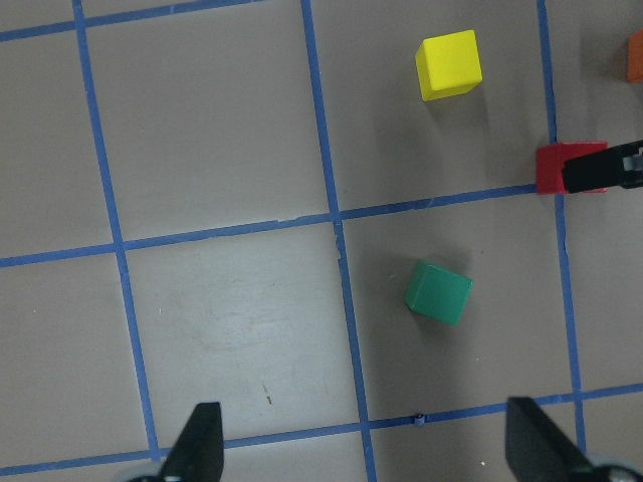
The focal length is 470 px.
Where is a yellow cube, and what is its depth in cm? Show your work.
Position in the image: (447, 60)
Edge pixels: (418, 71), (479, 59)
Span in the image = sqrt((479 - 418)**2 + (71 - 59)**2) = 62 px
True span ~ 5.8 cm
Depth = focal length * true span / span in the image = 470 * 5.8 / 62 = 44.0 cm
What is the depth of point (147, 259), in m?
0.513
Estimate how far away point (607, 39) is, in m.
0.480
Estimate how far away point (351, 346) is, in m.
0.526
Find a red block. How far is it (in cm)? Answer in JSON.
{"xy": [553, 156], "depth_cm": 46.4}
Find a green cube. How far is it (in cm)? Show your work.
Position in the image: (436, 295)
Edge pixels: (411, 283), (465, 303)
Span in the image = sqrt((465 - 411)**2 + (303 - 283)**2) = 58 px
True span ~ 5.6 cm
Depth = focal length * true span / span in the image = 470 * 5.6 / 58 = 45.4 cm
